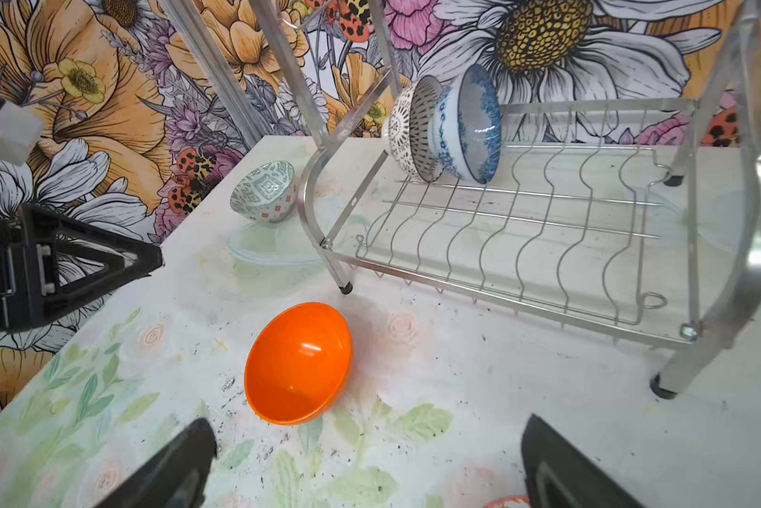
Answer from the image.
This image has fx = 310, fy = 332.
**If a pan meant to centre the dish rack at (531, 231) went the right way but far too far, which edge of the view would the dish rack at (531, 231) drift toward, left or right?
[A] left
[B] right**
[A] left

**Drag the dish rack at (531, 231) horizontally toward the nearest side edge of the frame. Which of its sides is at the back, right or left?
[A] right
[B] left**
[B] left

